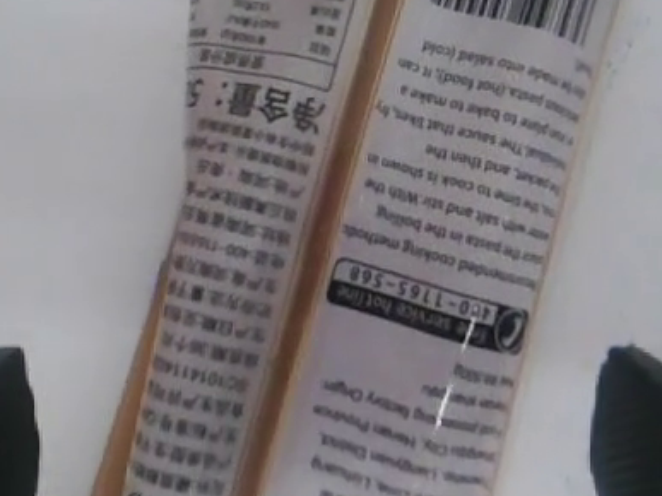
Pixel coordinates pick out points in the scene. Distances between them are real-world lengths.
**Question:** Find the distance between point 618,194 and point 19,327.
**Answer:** 135 mm.

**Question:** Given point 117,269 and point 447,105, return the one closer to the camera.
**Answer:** Point 447,105.

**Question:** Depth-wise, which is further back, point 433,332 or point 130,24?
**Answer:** Point 130,24.

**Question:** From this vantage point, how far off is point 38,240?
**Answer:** 193 mm.

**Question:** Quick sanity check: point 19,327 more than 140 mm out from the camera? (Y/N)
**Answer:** Y.

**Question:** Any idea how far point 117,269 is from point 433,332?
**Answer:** 78 mm.

